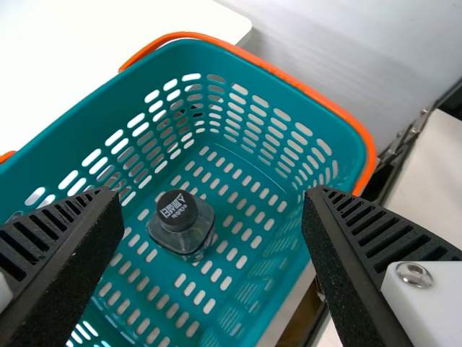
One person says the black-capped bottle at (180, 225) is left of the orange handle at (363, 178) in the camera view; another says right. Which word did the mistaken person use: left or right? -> right
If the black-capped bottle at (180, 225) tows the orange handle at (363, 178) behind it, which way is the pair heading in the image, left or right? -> left
